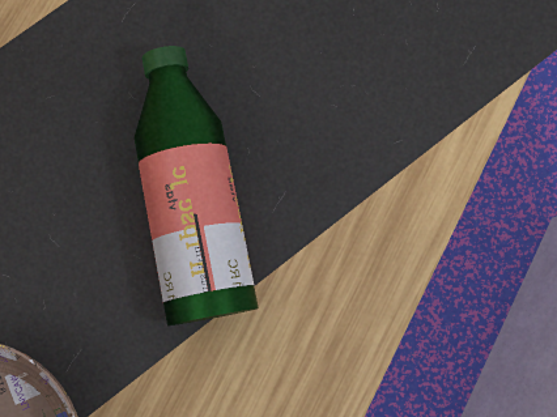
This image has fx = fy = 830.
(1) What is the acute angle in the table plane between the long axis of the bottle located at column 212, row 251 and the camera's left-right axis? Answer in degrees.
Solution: 78
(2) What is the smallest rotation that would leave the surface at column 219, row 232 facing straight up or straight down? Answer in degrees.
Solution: 26
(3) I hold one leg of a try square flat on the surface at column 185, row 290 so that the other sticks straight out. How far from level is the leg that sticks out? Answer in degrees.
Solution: 60
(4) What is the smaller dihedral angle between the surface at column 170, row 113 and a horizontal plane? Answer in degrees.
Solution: 26
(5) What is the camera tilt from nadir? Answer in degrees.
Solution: 11
